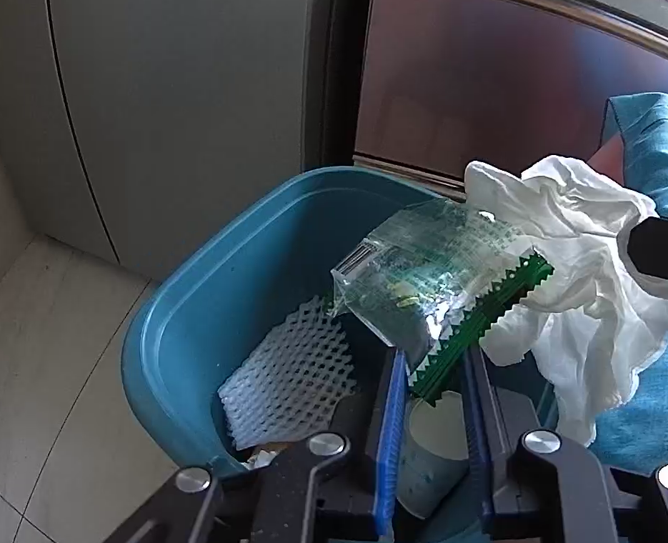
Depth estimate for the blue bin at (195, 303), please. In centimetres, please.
Somewhere near 22.9 cm.
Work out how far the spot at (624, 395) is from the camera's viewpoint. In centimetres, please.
I'd estimate 10.7 cm.
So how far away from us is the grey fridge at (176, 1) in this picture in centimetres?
Around 49.2 cm.
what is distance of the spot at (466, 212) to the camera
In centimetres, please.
Its depth is about 15.2 cm.
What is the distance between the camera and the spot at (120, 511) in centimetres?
The spot at (120, 511) sits about 71.1 cm away.
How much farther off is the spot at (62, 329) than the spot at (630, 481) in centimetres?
Around 90.1 cm deeper.
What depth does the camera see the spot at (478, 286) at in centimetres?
Maybe 12.9 cm.
